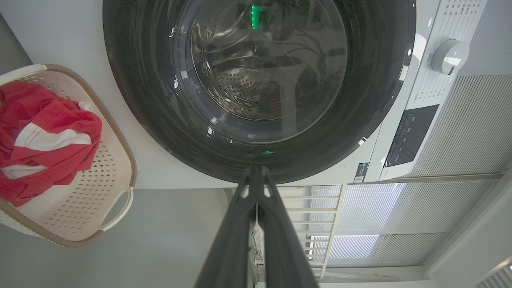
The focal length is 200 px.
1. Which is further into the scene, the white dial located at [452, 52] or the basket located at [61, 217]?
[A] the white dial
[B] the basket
[B]
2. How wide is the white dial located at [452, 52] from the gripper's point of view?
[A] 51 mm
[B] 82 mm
[A]
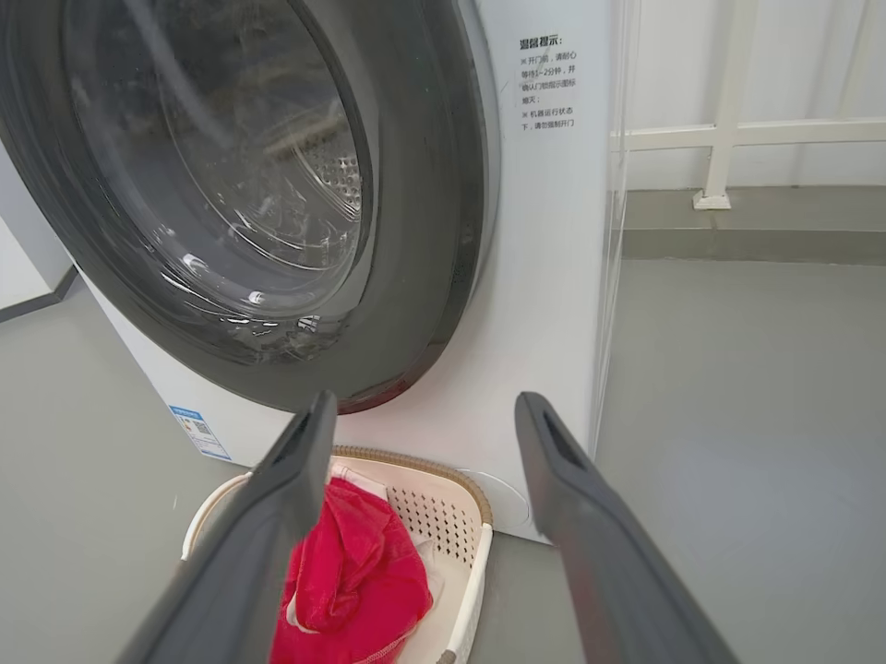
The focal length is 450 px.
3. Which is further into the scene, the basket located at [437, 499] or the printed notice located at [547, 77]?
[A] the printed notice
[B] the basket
[B]
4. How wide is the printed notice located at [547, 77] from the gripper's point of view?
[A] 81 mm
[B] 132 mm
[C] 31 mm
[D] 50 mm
[C]
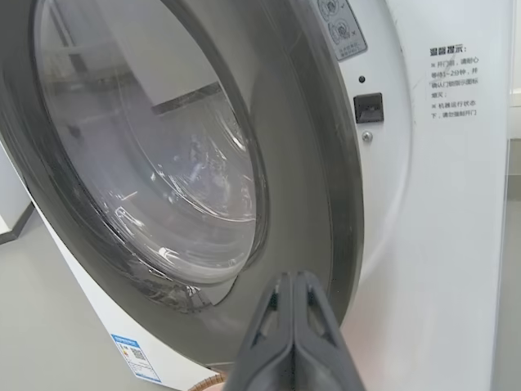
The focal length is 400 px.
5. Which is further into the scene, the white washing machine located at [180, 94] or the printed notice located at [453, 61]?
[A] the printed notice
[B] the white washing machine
[B]
